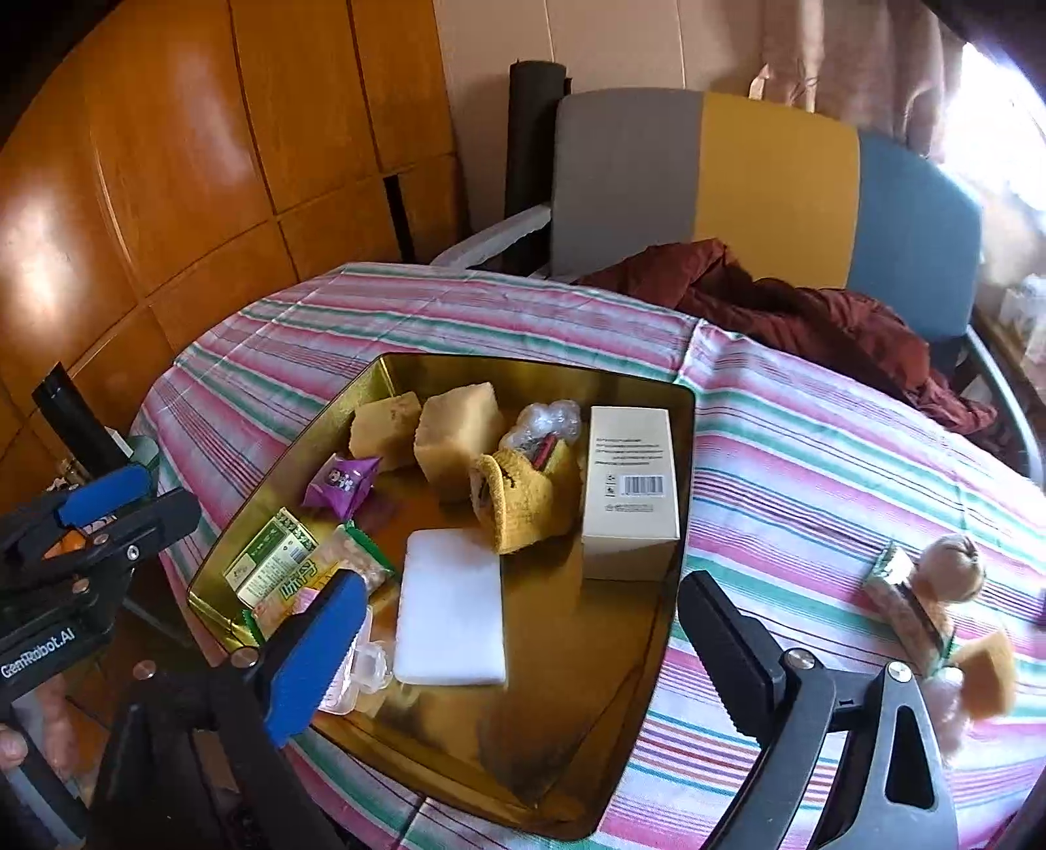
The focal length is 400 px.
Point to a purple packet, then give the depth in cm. (340, 484), 27 cm
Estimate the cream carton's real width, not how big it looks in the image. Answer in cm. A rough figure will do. Close to 5 cm.
